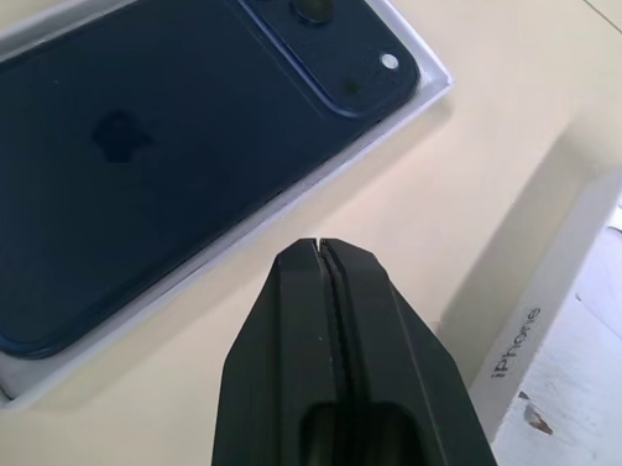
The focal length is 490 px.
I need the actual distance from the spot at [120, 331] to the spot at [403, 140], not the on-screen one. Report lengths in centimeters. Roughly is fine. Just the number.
12
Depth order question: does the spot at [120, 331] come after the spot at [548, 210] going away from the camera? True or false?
false
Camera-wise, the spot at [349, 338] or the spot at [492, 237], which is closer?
spot at [349, 338]
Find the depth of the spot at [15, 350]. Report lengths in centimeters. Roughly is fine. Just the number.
12
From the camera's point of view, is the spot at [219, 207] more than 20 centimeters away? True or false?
false
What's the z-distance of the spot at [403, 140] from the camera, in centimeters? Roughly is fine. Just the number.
18
